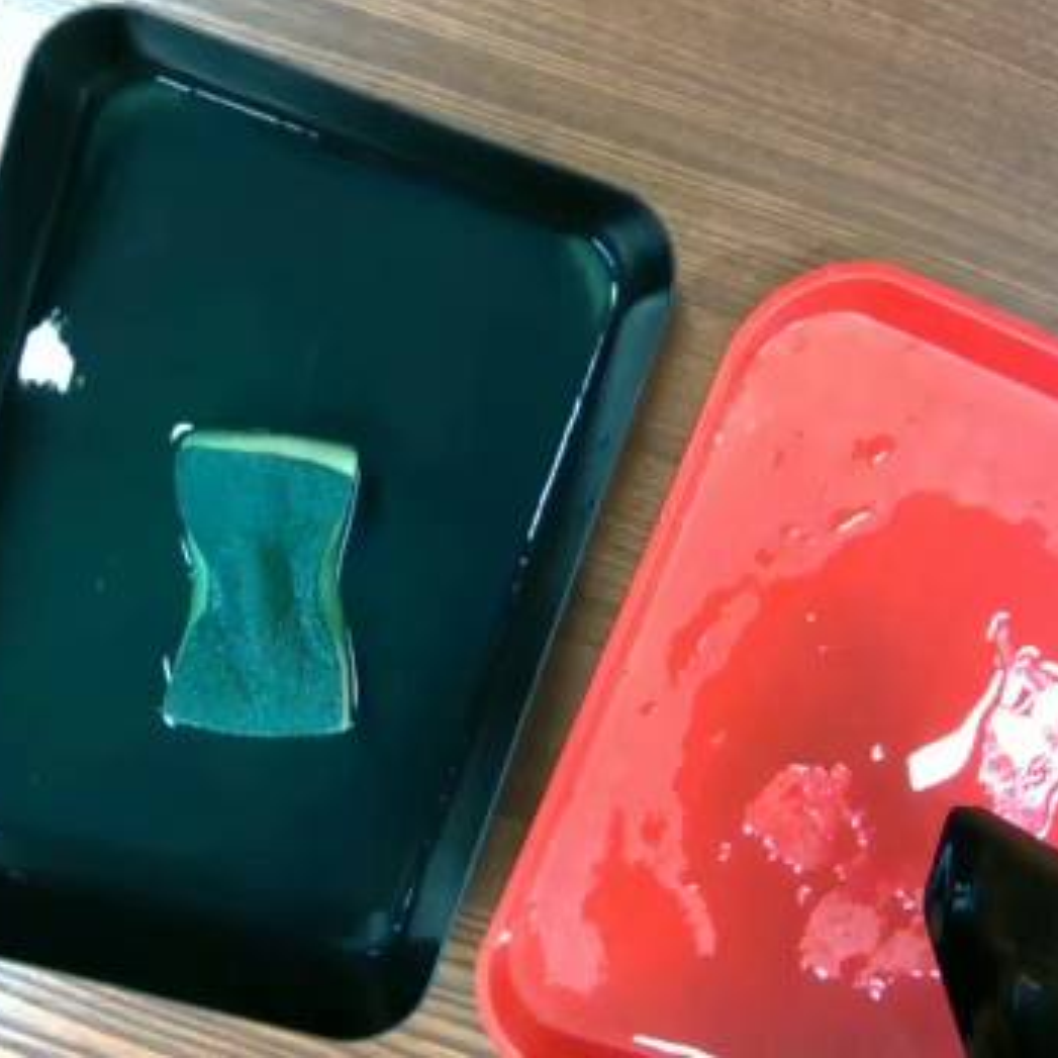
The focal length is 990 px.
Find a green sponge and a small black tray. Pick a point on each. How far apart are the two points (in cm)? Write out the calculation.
Green sponge: at (265, 583), depth ≈ 29.1 cm
Small black tray: at (413, 328), depth ≈ 31.2 cm
Offset in the image plane ≈ 9.0 cm
Depth offset = 31.2 - 29.1 = 2.1 cm
Distance = √(offset in the image plane² + depth offset²) = √(9.0² + 2.1²) = 9.2 cm
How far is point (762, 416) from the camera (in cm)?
32.7
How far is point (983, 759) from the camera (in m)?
0.352
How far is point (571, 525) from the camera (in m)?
0.315
